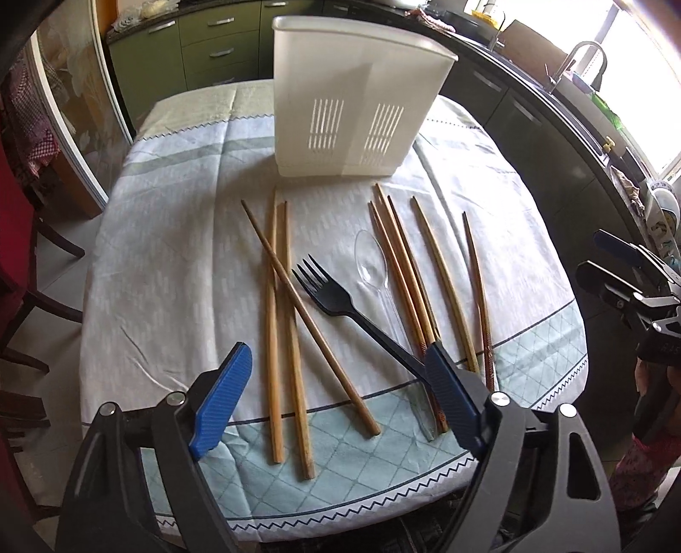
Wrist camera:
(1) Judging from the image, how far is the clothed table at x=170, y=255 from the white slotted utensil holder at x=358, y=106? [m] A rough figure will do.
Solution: 0.21 metres
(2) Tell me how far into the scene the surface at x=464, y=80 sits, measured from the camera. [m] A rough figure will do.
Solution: 0.68 metres
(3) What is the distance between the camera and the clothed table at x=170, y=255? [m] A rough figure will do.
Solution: 0.20 metres
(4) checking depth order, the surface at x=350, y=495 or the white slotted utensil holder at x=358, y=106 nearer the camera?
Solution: the surface at x=350, y=495
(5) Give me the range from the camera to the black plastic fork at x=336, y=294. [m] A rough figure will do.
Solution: 0.21 metres
